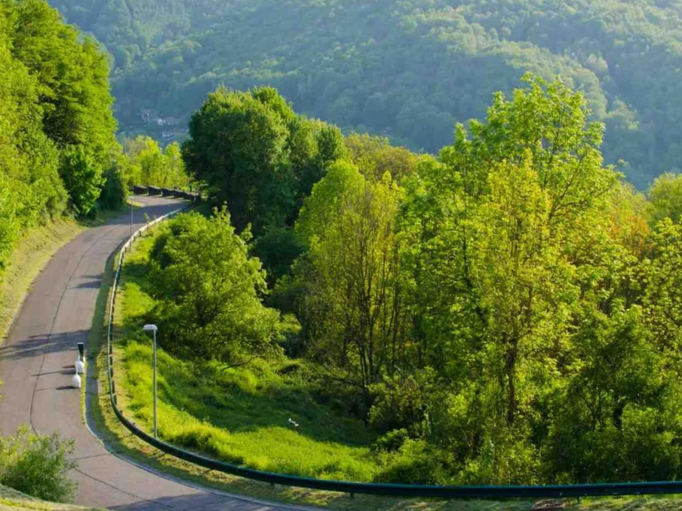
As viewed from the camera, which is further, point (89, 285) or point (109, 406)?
point (89, 285)

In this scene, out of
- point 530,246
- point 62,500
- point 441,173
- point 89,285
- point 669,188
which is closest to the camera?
point 62,500

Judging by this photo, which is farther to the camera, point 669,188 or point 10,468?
point 669,188

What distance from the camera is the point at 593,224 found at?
34251mm

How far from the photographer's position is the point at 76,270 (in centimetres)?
5789

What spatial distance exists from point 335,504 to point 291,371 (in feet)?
71.3

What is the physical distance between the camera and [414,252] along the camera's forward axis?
3461 centimetres

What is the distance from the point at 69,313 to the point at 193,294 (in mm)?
7724

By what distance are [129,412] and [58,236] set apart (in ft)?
120

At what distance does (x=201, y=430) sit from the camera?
31856 mm

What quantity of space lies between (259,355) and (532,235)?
20402 millimetres

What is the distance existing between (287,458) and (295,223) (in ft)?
138

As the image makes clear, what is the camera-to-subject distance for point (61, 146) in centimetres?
7372

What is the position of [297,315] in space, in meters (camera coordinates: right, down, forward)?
(-2.69, 3.70, 57.77)

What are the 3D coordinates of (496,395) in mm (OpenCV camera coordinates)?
(4613, 4168, 28254)

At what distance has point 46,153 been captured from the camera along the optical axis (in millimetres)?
64848

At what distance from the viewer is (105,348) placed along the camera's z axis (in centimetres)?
4198

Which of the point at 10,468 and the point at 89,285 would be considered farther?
the point at 89,285

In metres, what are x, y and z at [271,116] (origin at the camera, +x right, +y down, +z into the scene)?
(-5.48, -11.00, 74.41)

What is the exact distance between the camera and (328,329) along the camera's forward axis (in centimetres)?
4559

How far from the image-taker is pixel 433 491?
25389mm

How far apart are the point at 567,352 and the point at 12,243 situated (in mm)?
31211

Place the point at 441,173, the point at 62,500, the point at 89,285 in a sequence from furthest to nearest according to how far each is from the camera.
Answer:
1. the point at 89,285
2. the point at 441,173
3. the point at 62,500
